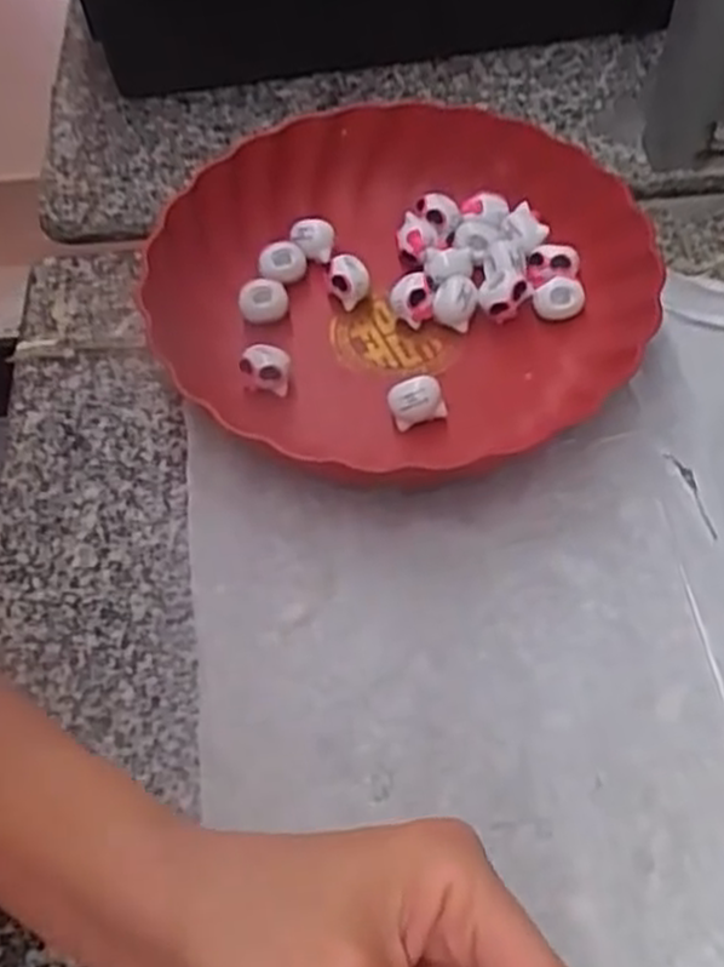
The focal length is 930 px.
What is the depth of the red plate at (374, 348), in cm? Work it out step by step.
Endpoints: (138, 291), (662, 291)
True size ~ 26.7 cm
Size in the image = 662 - 138 = 524 px
Depth = focal length * true size / size in the image = 930 * 26.7 / 524 = 47.4 cm
